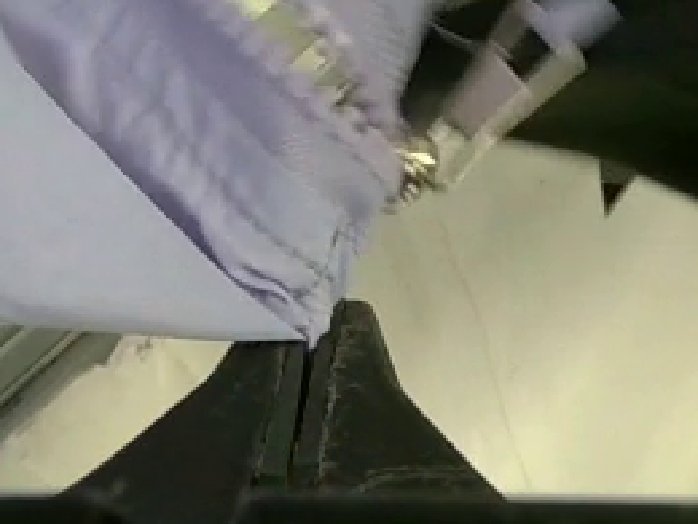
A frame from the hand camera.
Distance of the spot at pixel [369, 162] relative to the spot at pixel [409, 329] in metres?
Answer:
0.23 m
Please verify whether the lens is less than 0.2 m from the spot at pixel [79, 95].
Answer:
yes
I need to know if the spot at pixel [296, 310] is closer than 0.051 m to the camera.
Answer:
no
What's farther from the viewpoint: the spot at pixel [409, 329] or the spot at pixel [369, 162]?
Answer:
the spot at pixel [409, 329]
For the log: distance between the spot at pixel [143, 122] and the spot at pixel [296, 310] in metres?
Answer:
0.03 m
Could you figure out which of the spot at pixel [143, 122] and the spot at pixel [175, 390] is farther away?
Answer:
the spot at pixel [175, 390]
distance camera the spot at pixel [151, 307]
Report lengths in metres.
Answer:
0.12 m
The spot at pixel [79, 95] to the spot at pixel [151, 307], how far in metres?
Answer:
0.03 m
